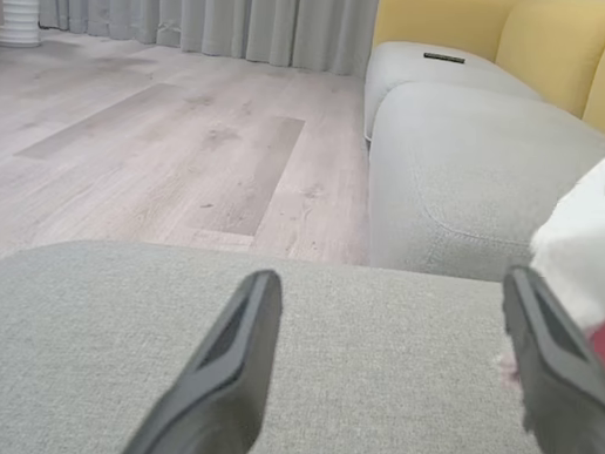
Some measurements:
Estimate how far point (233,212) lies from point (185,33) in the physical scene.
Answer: Measured point to point, point (185,33) and point (233,212) are 2654 millimeters apart.
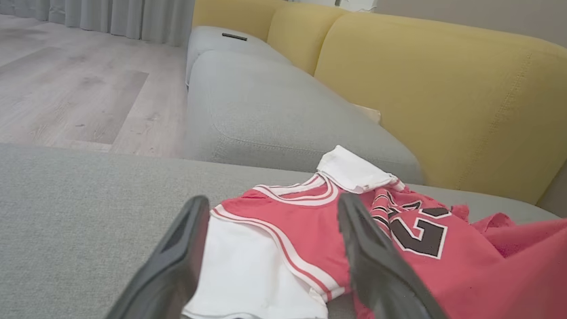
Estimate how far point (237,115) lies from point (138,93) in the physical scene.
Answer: Measured point to point, point (138,93) and point (237,115) are 1301 millimeters apart.
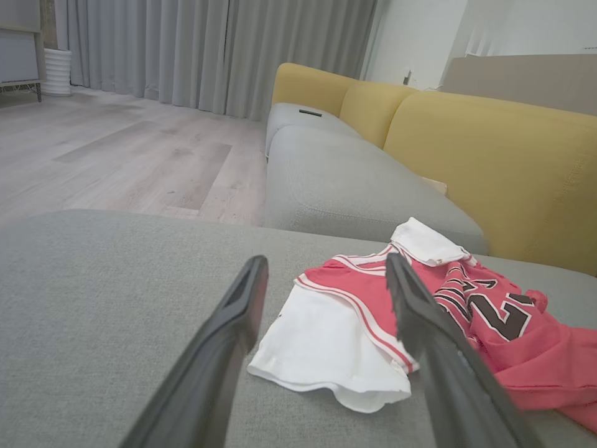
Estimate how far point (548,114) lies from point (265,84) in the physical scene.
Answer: Measured point to point, point (265,84) and point (548,114) are 3235 millimeters apart.
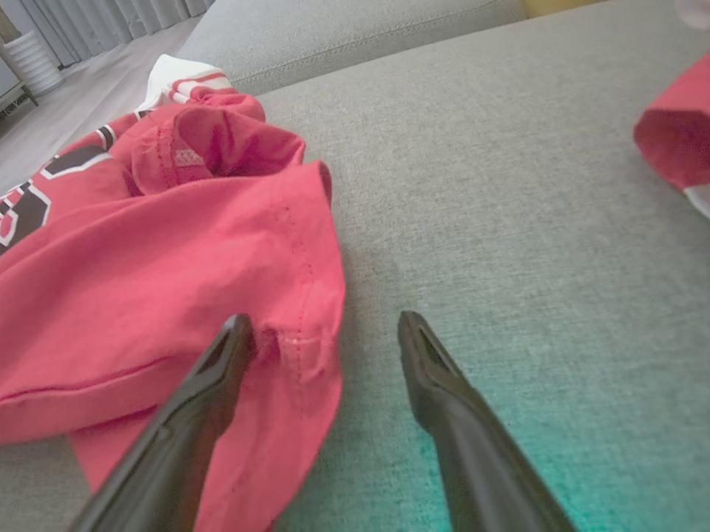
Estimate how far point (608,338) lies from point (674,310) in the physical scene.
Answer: Measured point to point, point (674,310) and point (608,338) are 21 millimeters apart.
